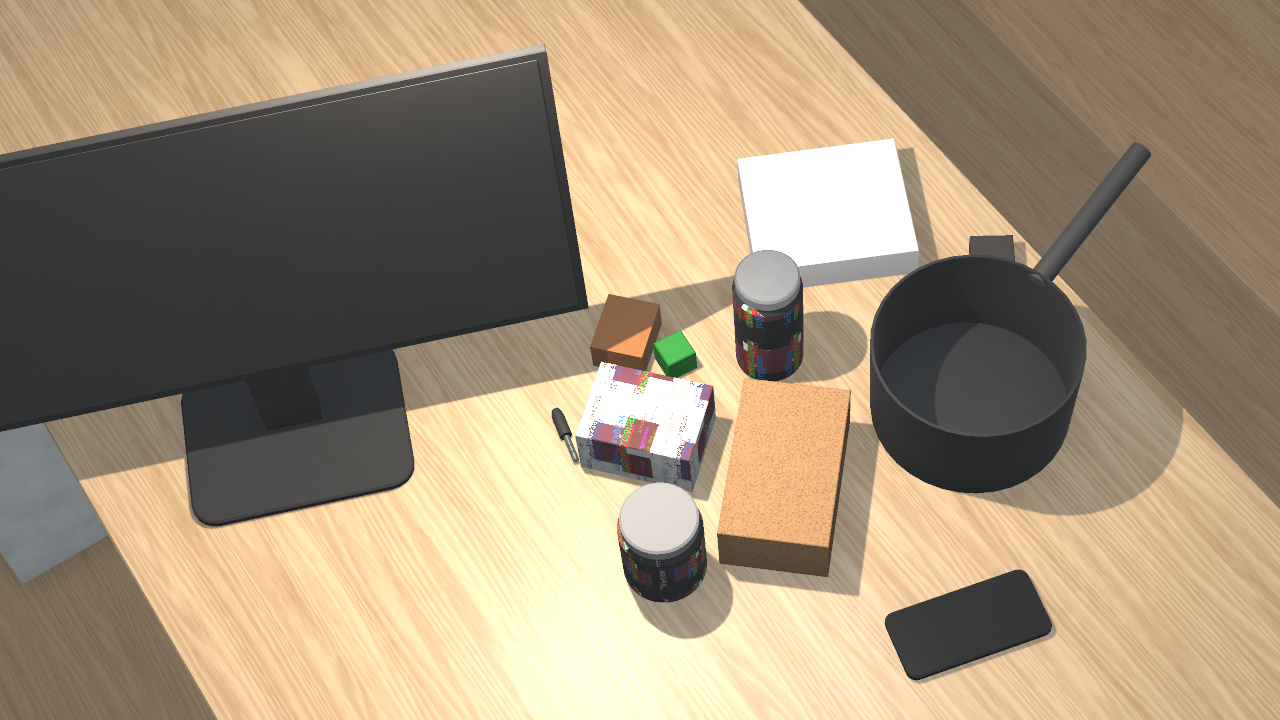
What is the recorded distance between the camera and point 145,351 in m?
1.918

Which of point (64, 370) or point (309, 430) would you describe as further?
point (309, 430)

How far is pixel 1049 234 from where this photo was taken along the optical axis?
3260mm

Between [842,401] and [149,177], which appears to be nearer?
[149,177]

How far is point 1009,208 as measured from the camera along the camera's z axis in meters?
3.291

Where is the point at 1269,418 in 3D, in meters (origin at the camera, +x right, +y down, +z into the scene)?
(0.915, 0.085, 3.066)

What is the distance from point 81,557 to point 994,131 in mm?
1556

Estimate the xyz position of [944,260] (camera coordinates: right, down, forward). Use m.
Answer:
(0.291, -0.095, 2.014)

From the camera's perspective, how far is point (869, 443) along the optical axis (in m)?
2.047

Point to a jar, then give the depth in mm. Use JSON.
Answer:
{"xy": [768, 315], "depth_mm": 1983}

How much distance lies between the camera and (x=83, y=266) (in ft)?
5.890

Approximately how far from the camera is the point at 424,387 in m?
2.116

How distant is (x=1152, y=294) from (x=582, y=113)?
4.084 feet

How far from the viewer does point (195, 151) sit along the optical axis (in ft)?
5.578

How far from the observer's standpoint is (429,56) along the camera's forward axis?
2341 millimetres

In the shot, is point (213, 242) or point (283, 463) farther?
point (283, 463)

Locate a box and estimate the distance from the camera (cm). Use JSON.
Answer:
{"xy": [784, 477], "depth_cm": 196.2}

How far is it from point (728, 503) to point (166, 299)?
54.0cm

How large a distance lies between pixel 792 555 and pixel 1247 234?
1.556 metres
